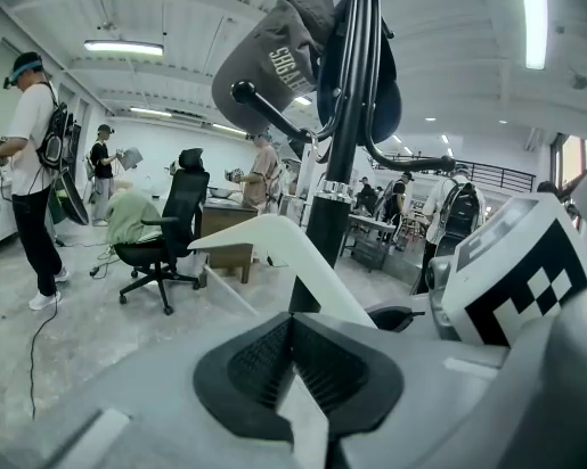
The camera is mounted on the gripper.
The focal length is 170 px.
Less than 3 m between the lens and the spot at 168,297? Answer in JSON.
Answer: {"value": true}
between the spot at 201,289 and the spot at 188,156 which is further from camera
Answer in JSON.
Answer: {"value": "spot at 201,289"}
Which object has the greater depth, the spot at 425,301 or the spot at 206,145? Answer in JSON.
Answer: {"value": "spot at 206,145"}
I'd like the distance from the camera to the spot at 341,199. Report lengths in meters. Answer in JSON.
Answer: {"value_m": 0.20}
Give me the range from the camera to the spot at 343,268. Report lengths in meters. Answer in JSON.
Answer: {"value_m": 2.65}
distance from the spot at 201,289 to the spot at 343,268 in meters? Answer in JSON.
Answer: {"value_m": 2.04}
